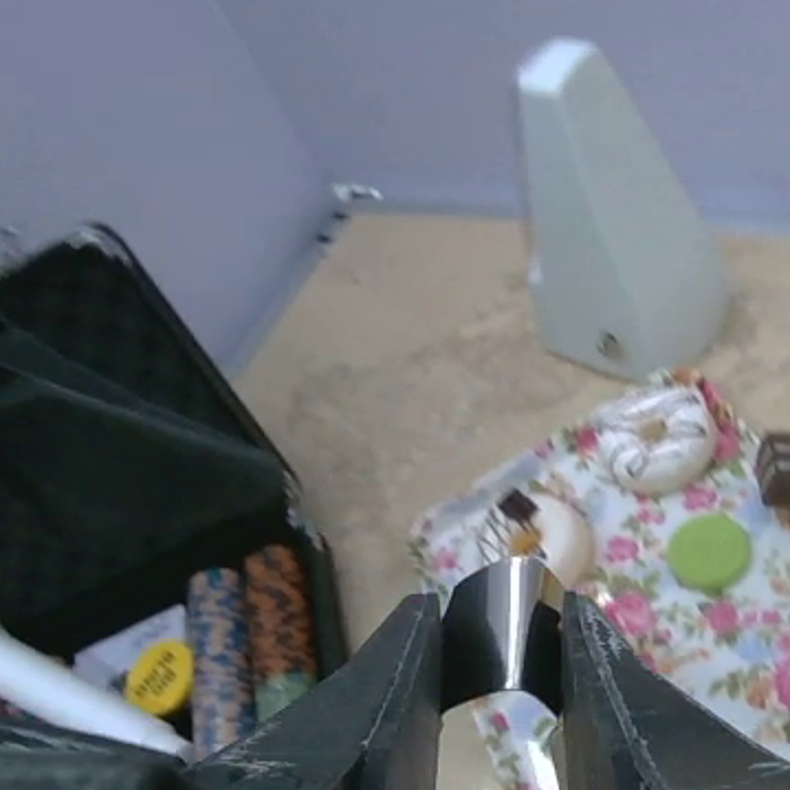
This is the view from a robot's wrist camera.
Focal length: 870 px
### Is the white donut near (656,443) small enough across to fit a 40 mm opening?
No

